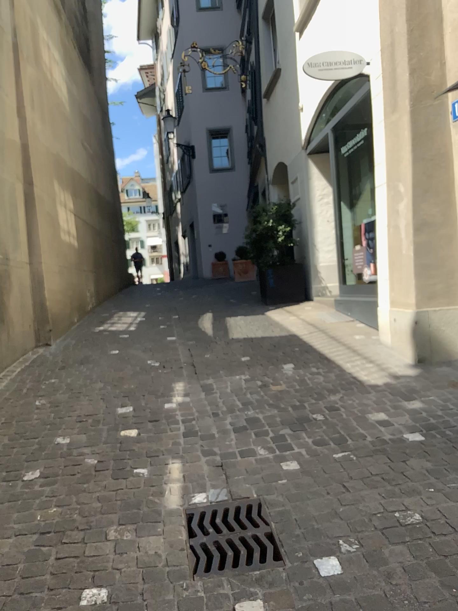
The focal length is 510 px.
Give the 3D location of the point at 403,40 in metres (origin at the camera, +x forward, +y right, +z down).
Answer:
(4.28, 1.45, -2.20)

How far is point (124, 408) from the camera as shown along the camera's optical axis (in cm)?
373

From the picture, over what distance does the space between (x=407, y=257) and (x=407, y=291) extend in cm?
28

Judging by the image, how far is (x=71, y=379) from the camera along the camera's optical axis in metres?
4.45

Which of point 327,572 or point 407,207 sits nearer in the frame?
point 327,572

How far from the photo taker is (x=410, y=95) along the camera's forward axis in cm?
429

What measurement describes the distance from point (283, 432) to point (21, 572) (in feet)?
5.46

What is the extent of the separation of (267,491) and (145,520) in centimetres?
61

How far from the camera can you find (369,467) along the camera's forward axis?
265 centimetres

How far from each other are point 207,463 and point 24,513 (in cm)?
96

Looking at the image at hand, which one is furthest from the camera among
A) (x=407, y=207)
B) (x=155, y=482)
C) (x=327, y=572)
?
(x=407, y=207)

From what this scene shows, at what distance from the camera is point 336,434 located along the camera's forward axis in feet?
10.1

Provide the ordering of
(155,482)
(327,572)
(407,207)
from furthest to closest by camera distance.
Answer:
(407,207) > (155,482) > (327,572)

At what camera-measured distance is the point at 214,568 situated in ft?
6.69

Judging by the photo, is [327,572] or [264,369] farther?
[264,369]

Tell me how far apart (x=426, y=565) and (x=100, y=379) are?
3133 mm

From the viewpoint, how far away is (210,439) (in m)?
3.16

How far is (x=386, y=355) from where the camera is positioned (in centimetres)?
448

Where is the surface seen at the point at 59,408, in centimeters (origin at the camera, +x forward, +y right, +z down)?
(377, -126, 77)

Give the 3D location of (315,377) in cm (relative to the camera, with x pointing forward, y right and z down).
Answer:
(413, 69, 59)

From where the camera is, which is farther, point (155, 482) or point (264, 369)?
point (264, 369)

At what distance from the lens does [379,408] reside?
3408 mm

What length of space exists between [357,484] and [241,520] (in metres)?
0.61
